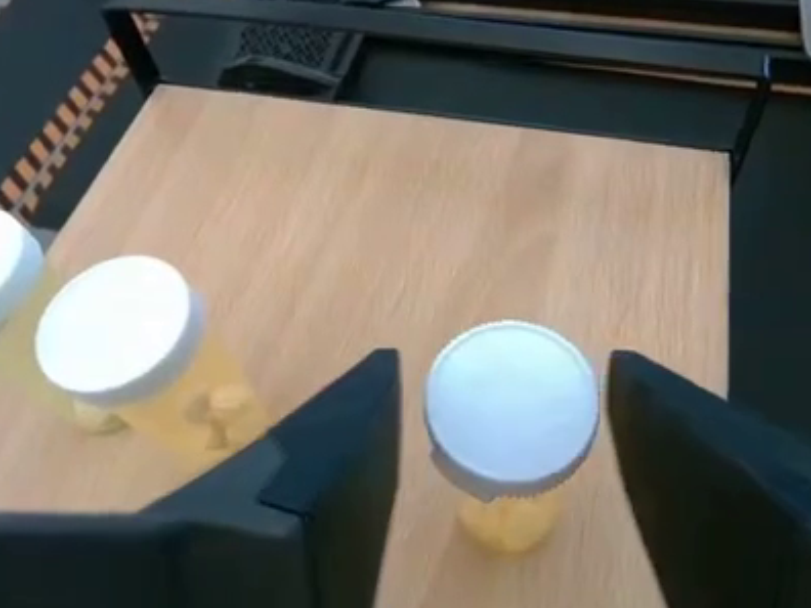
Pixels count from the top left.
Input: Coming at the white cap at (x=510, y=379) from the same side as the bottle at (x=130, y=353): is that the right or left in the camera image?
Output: left
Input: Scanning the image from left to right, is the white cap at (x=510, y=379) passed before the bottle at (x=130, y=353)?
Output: no
